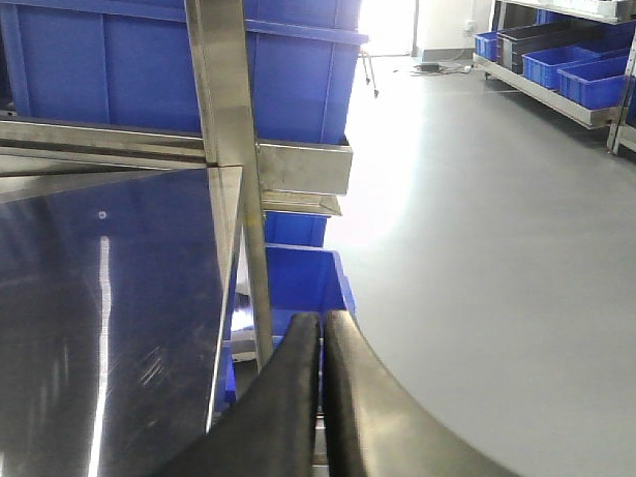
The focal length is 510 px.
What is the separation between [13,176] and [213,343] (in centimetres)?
44.5

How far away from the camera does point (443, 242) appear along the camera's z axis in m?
2.04

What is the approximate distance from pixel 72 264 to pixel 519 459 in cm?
110.0

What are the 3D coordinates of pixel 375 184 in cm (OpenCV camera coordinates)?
(28.9, -26.9, 255.1)

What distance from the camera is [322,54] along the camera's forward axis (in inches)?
27.26

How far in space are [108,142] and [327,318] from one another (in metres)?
0.63

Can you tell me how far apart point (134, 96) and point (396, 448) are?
0.71 m

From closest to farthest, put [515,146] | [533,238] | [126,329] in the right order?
1. [126,329]
2. [533,238]
3. [515,146]

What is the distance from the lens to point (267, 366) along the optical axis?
0.09 meters

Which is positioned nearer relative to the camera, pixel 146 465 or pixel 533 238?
pixel 146 465

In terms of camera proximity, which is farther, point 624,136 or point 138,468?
point 624,136

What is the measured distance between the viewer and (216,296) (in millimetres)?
400

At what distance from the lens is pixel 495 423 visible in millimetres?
1271

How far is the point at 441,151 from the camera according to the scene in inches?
115.76

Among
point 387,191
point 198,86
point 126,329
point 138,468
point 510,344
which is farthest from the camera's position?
point 387,191

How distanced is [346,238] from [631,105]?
1.80 metres

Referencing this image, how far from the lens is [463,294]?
5.691 feet

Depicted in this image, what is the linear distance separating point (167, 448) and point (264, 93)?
538 millimetres

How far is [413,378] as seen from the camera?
140.9 centimetres

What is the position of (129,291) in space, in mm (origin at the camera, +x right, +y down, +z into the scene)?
(-148, 41, 407)

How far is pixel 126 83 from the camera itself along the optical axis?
68.5cm

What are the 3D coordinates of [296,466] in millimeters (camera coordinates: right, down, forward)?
(-3, 27, 62)

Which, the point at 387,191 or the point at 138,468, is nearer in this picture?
the point at 138,468
